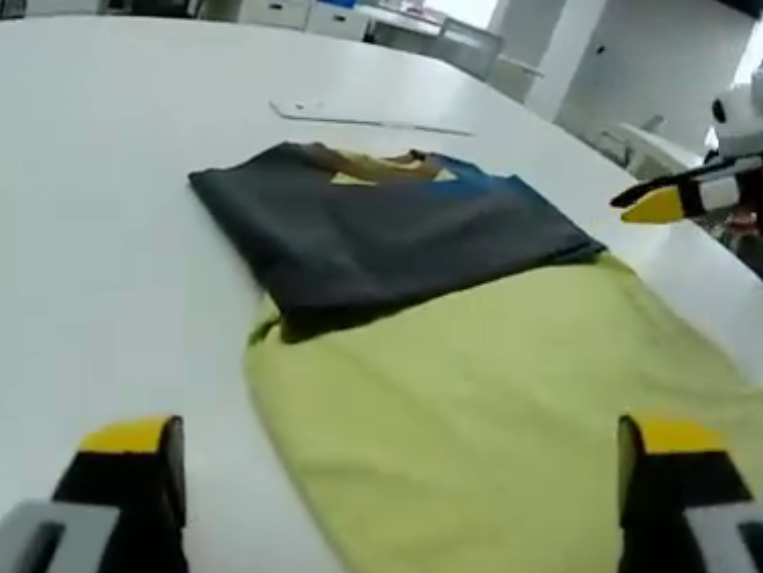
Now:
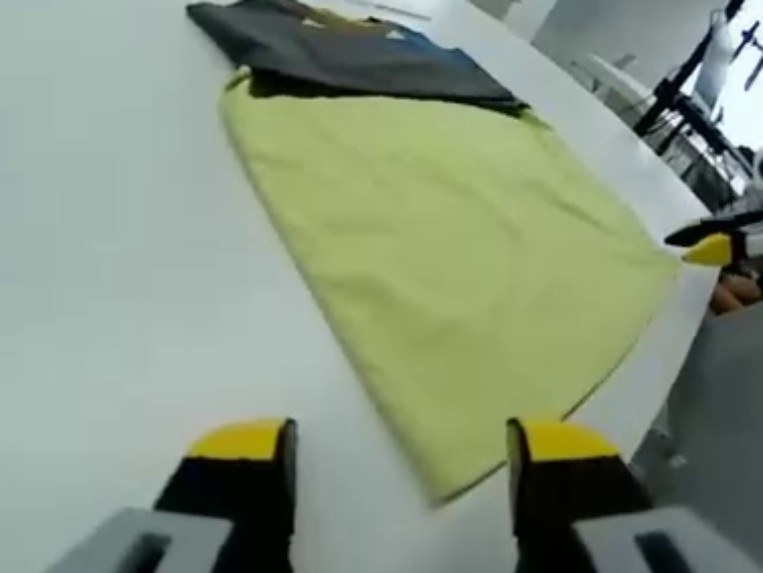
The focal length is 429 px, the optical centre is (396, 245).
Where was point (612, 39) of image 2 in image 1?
[637, 101]
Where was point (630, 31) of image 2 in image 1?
[653, 89]
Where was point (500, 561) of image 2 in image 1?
out of view
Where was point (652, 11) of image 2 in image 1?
[671, 63]
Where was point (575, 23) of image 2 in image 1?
[599, 91]
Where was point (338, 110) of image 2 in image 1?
[397, 333]
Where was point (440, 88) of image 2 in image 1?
[509, 254]
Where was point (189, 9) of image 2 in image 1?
[192, 178]
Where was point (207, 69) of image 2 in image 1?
[219, 291]
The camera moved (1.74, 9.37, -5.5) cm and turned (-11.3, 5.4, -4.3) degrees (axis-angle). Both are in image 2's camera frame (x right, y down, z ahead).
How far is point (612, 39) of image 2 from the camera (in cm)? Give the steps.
In image 1: (637, 101)
Lens distortion: too large to triangulate
Estimated depth ≈ 406.3 cm
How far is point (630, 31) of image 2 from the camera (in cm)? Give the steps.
In image 1: (653, 89)
Lens distortion: too large to triangulate
Estimated depth ≈ 389.2 cm
